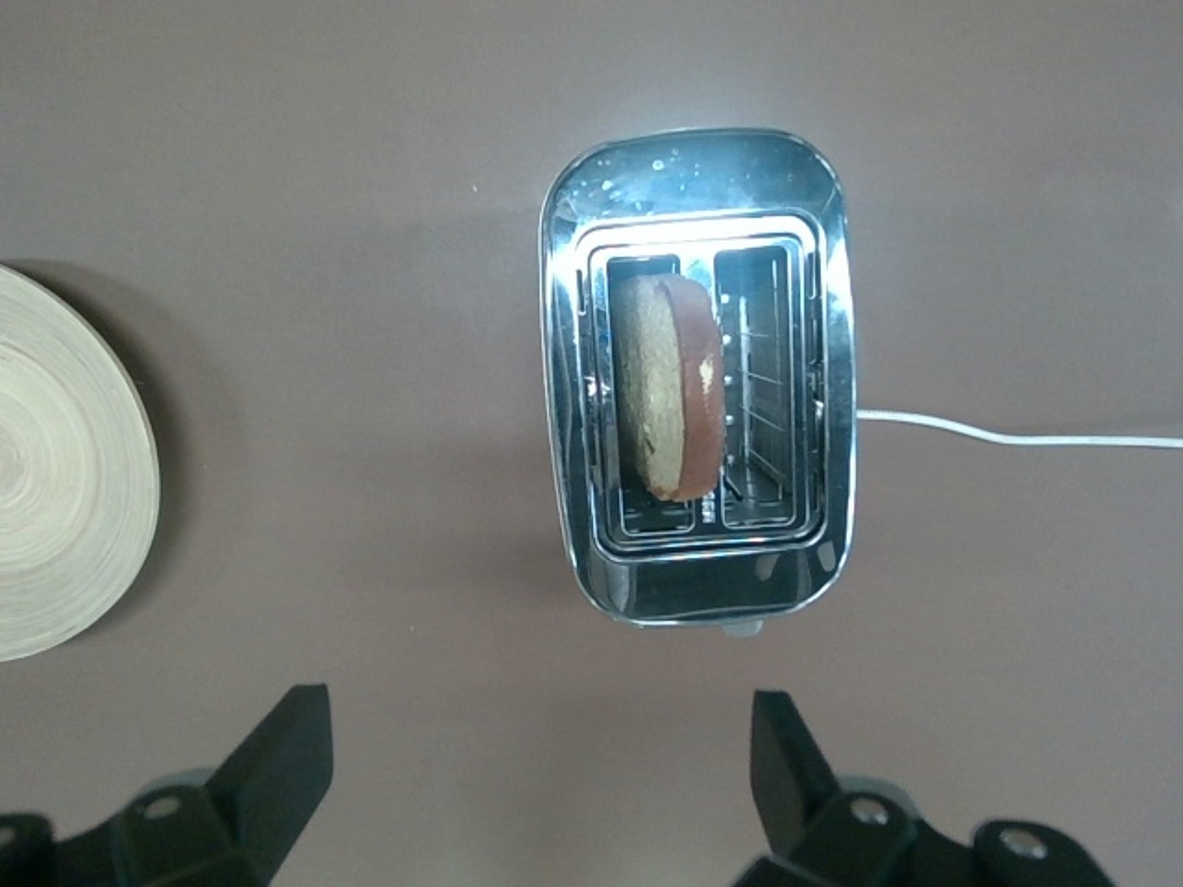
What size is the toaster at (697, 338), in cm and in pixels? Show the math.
Physical size ≈ 24.6 cm
Endpoints: (689, 132), (709, 623)
Size in the image = √((709 − 689)² + (623 − 132)²) = 491 px
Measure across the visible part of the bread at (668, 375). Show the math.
Physical size ≈ 10.0 cm
Endpoints: (663, 276), (676, 499)
Size in the image = √((676 − 663)² + (499 − 276)²) = 223 px
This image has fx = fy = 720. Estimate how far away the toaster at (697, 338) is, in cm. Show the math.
Distance from the camera = focal length × physical size ÷ size in the image = 720 × 24.6 ÷ 491 = 36.1 cm
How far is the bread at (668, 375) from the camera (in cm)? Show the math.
Distance from the camera = focal length × physical size ÷ size in the image = 720 × 10.0 ÷ 223 = 32.3 cm
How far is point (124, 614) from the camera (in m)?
0.57
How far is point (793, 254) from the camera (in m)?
0.35
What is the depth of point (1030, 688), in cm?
58.0
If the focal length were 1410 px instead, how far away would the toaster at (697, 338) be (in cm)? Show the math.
Distance from the camera = focal length × physical size ÷ size in the image = 1410 × 24.6 ÷ 491 = 70.6 cm
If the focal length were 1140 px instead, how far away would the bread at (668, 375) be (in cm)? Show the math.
Distance from the camera = focal length × physical size ÷ size in the image = 1140 × 10.0 ÷ 223 = 51.1 cm
